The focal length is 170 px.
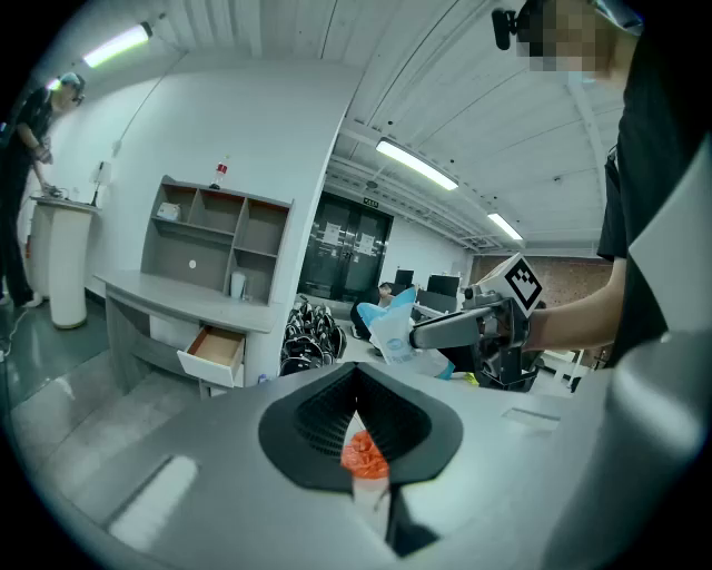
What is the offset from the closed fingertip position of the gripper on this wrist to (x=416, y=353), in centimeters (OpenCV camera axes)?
(6.6, 3.3, 7.7)

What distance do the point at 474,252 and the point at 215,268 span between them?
20.471 feet

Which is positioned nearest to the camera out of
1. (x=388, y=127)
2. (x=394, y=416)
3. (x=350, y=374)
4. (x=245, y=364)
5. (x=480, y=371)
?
(x=394, y=416)

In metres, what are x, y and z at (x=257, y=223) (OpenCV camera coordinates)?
(-0.594, -0.357, 0.906)

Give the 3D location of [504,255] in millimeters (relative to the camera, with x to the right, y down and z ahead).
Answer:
(4416, -789, 4003)

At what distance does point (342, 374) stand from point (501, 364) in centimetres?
20.8

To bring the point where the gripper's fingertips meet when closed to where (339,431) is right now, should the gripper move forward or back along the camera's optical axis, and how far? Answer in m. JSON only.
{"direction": "back", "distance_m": 0.027}

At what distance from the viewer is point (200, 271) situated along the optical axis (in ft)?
2.70

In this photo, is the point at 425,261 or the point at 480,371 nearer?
the point at 480,371

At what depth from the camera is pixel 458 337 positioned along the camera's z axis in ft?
0.54

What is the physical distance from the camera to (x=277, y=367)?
3.469 feet

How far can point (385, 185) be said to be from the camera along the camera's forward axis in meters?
2.90

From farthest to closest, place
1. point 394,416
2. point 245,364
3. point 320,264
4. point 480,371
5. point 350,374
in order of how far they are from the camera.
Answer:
point 320,264 > point 245,364 > point 480,371 > point 350,374 > point 394,416

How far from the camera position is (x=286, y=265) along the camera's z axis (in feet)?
3.24

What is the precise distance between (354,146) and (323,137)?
167.8cm

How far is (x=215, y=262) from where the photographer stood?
851 millimetres

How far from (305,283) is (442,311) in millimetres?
2746

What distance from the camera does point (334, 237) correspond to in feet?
12.09

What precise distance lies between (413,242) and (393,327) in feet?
14.50

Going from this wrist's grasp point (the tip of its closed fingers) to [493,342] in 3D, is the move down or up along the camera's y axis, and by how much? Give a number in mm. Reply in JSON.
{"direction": "down", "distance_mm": 25}

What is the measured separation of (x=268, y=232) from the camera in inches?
36.68

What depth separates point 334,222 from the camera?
11.966 feet

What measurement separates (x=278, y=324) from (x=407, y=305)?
1038mm

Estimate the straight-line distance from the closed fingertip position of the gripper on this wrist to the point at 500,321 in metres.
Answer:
0.18

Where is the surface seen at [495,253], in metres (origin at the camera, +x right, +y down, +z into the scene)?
(4.237, -0.873, 4.197)

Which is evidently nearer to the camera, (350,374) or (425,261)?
(350,374)
